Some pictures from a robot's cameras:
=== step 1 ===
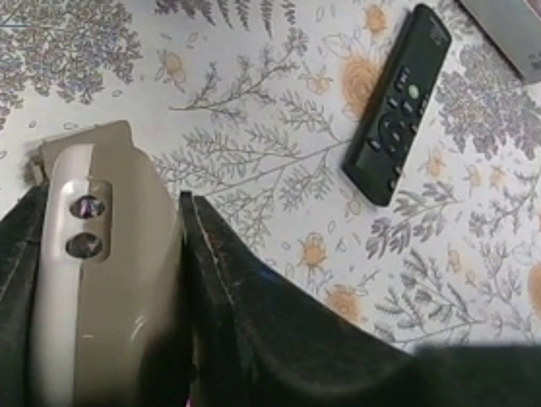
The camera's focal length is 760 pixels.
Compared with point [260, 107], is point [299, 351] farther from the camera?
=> no
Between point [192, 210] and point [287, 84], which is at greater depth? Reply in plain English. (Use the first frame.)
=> Of point [192, 210] and point [287, 84], the more remote from the camera is point [287, 84].
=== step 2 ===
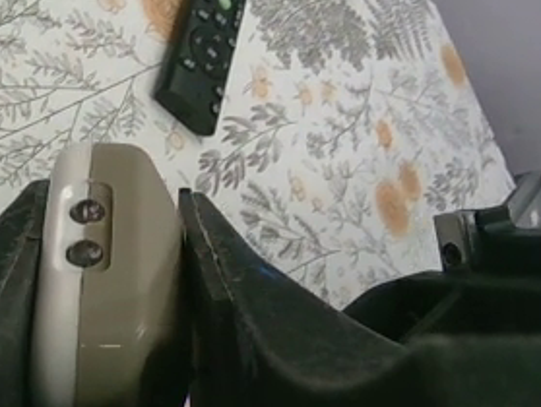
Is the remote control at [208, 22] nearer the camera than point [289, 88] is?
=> yes
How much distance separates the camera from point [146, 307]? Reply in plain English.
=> The camera is separated from point [146, 307] by 9.7 cm.
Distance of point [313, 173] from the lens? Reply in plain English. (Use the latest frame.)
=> Point [313, 173] lies at roughly 46.9 cm from the camera.
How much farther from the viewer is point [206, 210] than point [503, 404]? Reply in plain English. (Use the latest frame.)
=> Along the optical axis, point [206, 210] is offset behind point [503, 404] by 9.5 cm.
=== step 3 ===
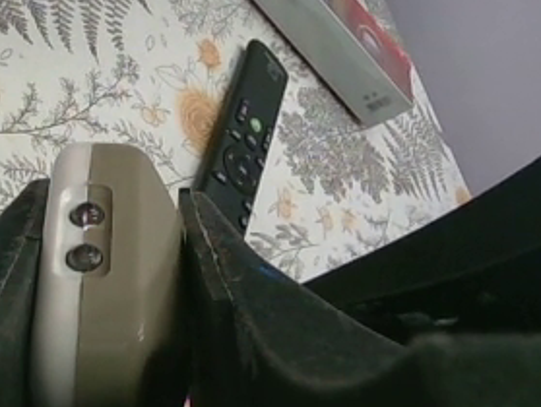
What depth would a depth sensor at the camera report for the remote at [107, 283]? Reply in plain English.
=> The camera depth at the remote at [107, 283] is 9.9 cm.
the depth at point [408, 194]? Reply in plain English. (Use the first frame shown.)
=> The distance from the camera to point [408, 194] is 51.1 cm.
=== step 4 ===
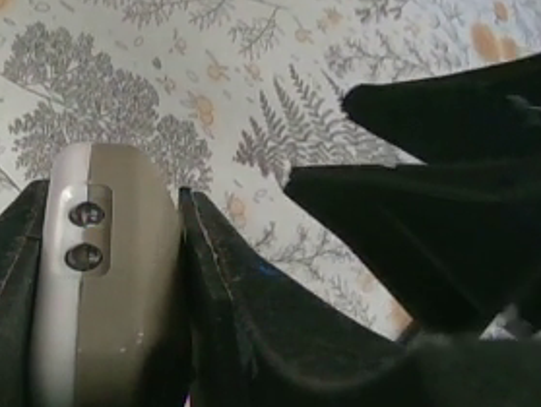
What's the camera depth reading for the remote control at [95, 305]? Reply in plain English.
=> The depth of the remote control at [95, 305] is 9.7 cm.
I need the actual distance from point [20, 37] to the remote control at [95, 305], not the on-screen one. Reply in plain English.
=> A straight line from point [20, 37] to the remote control at [95, 305] would be 28.9 cm long.
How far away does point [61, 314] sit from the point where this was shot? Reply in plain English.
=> Point [61, 314] sits 9.5 cm from the camera.
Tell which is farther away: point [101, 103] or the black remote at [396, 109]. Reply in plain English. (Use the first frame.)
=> Of point [101, 103] and the black remote at [396, 109], the more distant from the viewpoint is the black remote at [396, 109].
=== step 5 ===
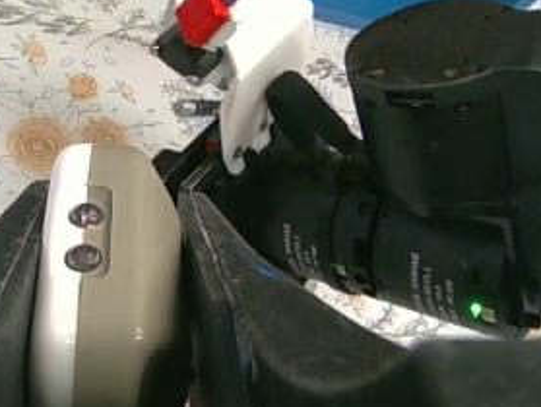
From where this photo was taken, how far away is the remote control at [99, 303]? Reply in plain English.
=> From where the picture was taken, the remote control at [99, 303] is about 9.7 cm away.
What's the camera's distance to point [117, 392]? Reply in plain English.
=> In camera coordinates, point [117, 392] has a depth of 9.4 cm.
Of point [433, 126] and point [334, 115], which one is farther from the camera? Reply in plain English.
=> Measured from the camera, the farther of point [334, 115] and point [433, 126] is point [334, 115].
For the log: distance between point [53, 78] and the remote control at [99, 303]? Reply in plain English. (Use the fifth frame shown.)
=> The segment joining point [53, 78] and the remote control at [99, 303] has a length of 38.5 cm.
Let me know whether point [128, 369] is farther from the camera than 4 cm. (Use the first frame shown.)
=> yes
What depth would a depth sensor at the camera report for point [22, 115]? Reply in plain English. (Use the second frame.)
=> The camera depth at point [22, 115] is 30.1 cm.
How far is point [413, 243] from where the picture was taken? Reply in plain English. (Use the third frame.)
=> Measured from the camera, point [413, 243] is 17.7 cm away.
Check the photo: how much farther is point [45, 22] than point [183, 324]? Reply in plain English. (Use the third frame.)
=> The additional distance from the camera to point [45, 22], beyond point [183, 324], is 24.7 cm.
